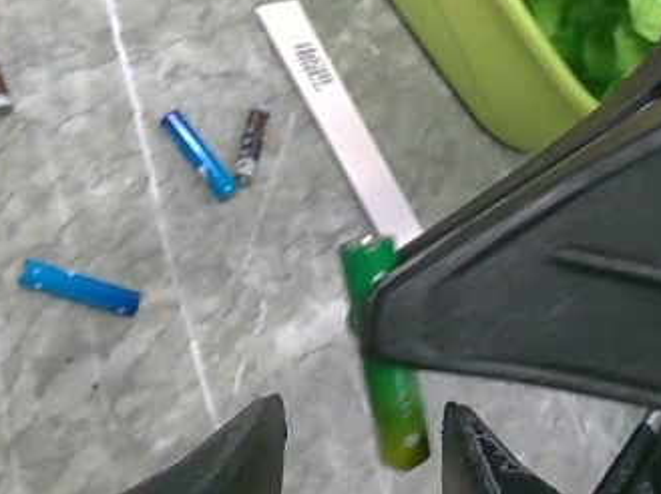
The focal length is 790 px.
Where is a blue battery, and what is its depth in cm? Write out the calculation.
Pixel: (41, 276)
Opposite edges: (23, 271), (136, 307)
Size in pixels = sqrt((136 - 23)^2 + (307 - 271)^2) = 119 px
True size ≈ 4.2 cm
Distance = focal length * true size / size in pixels = 790 * 4.2 / 119 = 27.9 cm
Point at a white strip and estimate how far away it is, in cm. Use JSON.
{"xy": [290, 31], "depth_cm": 40.3}
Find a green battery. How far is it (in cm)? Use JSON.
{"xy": [370, 256], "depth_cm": 14.0}
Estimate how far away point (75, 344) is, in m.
0.291
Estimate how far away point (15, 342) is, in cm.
27.8
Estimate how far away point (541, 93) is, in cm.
43.1
